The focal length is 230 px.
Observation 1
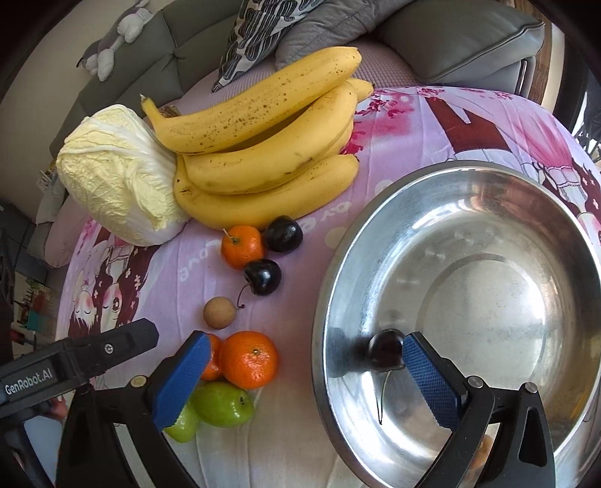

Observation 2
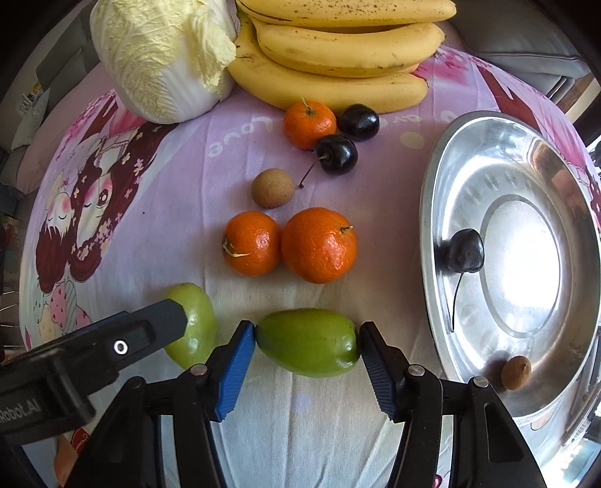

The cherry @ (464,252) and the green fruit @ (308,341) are ten centimetres apart.
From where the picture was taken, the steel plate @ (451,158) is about eleven centimetres away.
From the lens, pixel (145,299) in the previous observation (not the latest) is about twenty-one centimetres away.
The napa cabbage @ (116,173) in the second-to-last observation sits twelve centimetres from the camera.
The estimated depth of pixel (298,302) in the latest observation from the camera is thirteen centimetres.
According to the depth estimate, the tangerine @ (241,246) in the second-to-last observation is seventeen centimetres from the camera.
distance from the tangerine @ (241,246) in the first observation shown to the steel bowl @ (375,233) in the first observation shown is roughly ten centimetres
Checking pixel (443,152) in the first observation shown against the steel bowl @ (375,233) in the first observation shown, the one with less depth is the steel bowl @ (375,233) in the first observation shown.
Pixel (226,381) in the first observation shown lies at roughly fourteen centimetres from the camera.
